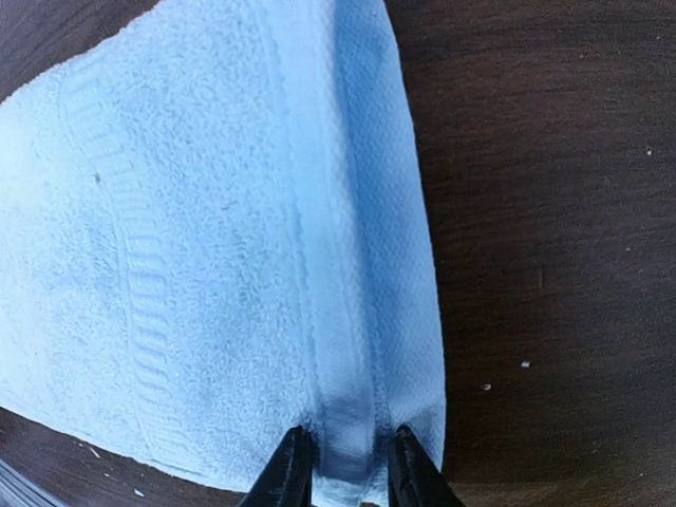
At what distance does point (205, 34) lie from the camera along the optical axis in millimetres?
78

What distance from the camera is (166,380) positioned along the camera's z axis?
0.331ft

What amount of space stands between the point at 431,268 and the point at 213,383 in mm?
70

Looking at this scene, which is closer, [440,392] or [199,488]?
[440,392]

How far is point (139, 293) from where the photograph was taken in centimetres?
9.7

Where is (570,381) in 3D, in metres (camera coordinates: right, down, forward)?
(0.061, 0.035, 0.078)

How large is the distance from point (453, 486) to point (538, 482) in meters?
0.028

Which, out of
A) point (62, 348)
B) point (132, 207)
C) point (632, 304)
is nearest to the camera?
point (632, 304)

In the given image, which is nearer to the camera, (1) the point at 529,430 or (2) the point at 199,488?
(1) the point at 529,430

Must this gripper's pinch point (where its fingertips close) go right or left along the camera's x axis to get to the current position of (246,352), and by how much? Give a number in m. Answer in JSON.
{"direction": "left", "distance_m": 0.027}

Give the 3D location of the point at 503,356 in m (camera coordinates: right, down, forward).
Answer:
(0.040, 0.026, 0.082)

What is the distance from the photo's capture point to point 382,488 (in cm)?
8.8

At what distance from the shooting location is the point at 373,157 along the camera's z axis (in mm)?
76

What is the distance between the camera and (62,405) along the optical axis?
13.1 cm

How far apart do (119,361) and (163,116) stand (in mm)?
84

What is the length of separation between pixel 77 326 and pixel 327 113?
12.1 centimetres

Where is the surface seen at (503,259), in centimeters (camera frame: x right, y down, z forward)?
(3.7, 0.2, 7.8)

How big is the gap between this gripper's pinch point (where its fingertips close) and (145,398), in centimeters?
7.3

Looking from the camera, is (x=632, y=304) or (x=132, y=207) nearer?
(x=632, y=304)

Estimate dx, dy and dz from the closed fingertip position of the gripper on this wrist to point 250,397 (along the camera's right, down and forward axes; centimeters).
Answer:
(-2.8, -1.3, 0.1)

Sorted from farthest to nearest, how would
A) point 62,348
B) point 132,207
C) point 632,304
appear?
point 62,348
point 132,207
point 632,304

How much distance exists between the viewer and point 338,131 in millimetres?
73

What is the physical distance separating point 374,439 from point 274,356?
0.034 meters

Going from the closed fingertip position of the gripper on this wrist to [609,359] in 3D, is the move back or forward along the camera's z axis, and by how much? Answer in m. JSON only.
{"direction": "back", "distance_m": 0.018}

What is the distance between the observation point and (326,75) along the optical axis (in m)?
0.071

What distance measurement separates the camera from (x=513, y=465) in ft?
0.282

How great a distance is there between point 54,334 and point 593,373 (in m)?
0.195
